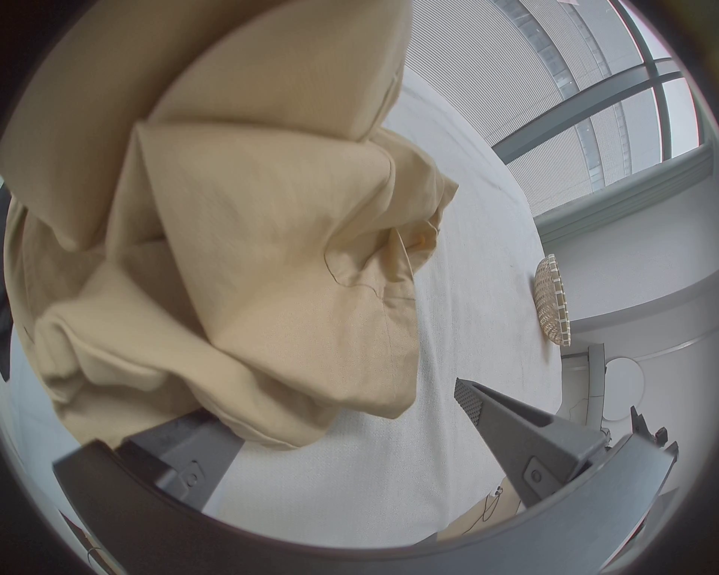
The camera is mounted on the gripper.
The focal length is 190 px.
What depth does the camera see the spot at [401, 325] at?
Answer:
0.111 metres.
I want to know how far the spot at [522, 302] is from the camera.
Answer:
0.356 metres.
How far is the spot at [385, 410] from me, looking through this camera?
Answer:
0.081 metres.
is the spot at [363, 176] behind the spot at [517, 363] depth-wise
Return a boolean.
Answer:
False
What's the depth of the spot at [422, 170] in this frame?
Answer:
0.103 metres.
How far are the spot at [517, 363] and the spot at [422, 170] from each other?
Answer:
0.383 metres.
